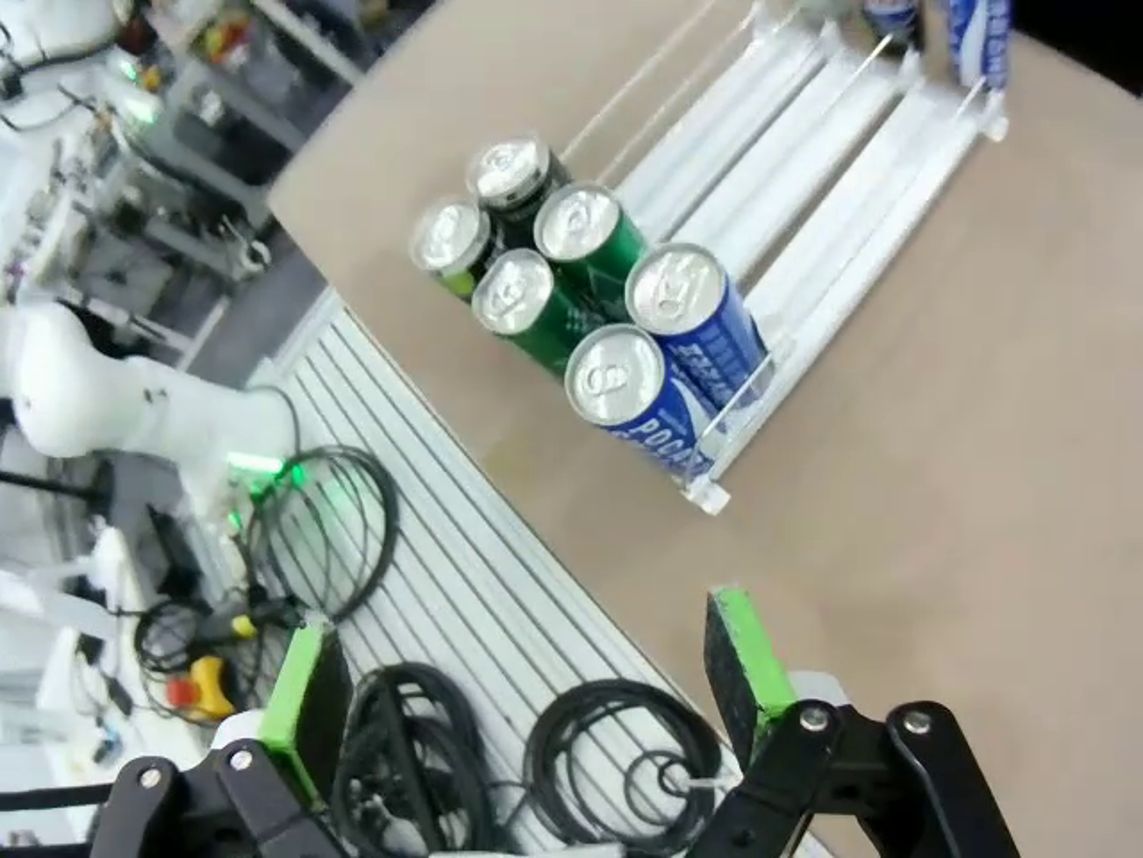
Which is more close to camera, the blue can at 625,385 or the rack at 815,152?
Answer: blue can
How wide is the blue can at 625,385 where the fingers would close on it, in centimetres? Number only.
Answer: 4.5
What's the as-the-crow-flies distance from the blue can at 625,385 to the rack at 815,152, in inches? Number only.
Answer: 11.1
